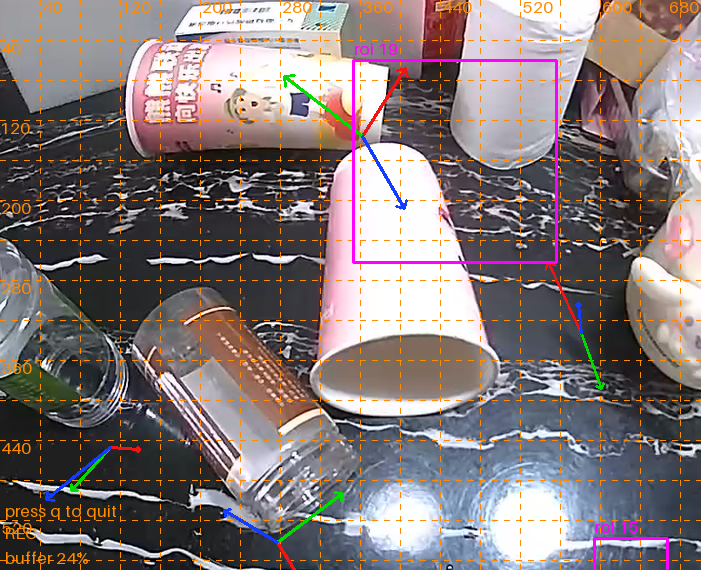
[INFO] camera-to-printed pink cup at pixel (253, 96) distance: 13.8 inches
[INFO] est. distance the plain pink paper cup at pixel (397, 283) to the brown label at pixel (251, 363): 3.2 inches
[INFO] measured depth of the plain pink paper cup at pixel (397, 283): 10.0 inches
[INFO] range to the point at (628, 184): 15.0 inches
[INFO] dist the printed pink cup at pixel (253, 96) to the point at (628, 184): 10.8 inches
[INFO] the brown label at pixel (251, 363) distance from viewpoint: 10.4 inches
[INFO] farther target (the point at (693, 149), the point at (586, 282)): The point at (586, 282)
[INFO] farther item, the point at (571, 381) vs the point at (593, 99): The point at (593, 99)
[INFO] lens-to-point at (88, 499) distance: 11.4 inches
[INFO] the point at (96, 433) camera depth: 12.2 inches
